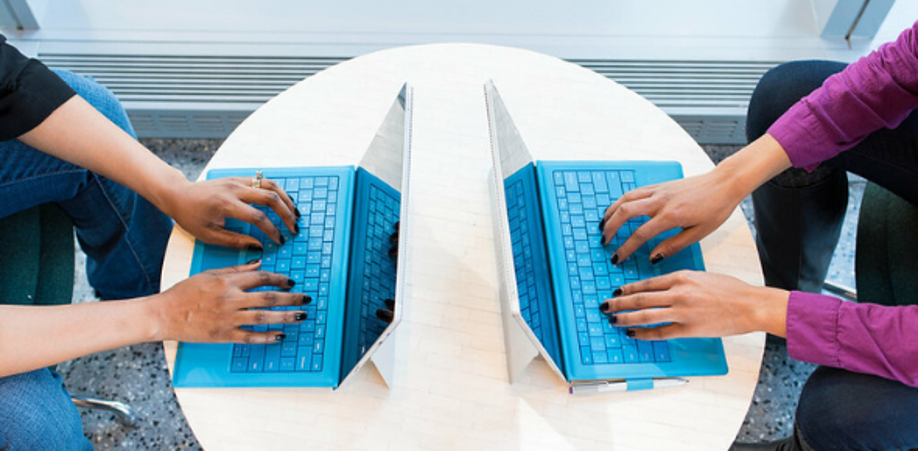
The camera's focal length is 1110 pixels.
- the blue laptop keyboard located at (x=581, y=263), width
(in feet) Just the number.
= 0.9
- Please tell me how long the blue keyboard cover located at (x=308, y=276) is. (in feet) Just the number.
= 1.0
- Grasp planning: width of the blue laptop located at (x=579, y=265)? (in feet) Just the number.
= 0.9
